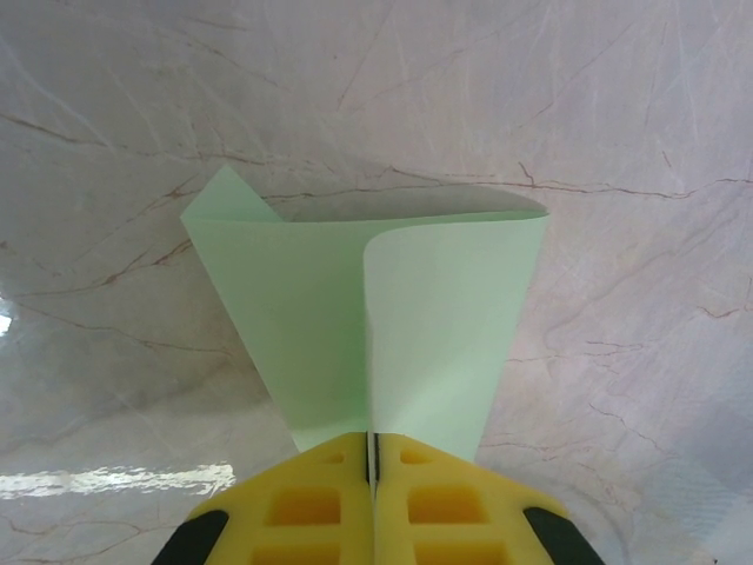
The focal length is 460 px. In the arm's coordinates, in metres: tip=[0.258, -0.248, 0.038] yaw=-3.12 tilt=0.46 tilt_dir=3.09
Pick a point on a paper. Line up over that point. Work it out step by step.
Paper: at (435, 285)
Going straight down, the gripper lands at: (337, 402)
Offset right in the image ≈ 0.025 m
Offset up in the image ≈ 0.025 m
Image right, in the arm's axes = (cos(yaw), sin(yaw)) = (cos(-3.12), sin(-3.12)) = (-1.000, -0.022)
Image up, in the arm's axes = (-sin(yaw), cos(yaw)) = (0.022, -1.000)
Move = offset right × image right + offset up × image up = 0.025 × (-1.000, -0.022) + 0.025 × (0.022, -1.000) = (-0.024, -0.026) m
Target = tip + move = (0.258, -0.248) + (-0.024, -0.026) = (0.234, -0.274) m
Length of the move = √((-0.024)² + (-0.026)²) = 0.035 m
Lined up before moving (within 0.02 m)? 0.035 ≥ 0.02, so no
